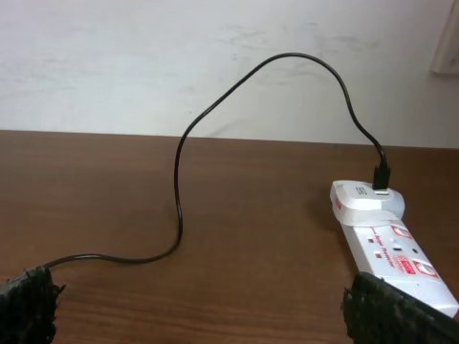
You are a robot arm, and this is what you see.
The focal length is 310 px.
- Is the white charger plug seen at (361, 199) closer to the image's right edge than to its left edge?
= yes
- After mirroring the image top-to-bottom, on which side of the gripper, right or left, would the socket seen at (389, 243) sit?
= right
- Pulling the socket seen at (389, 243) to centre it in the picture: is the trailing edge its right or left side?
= right
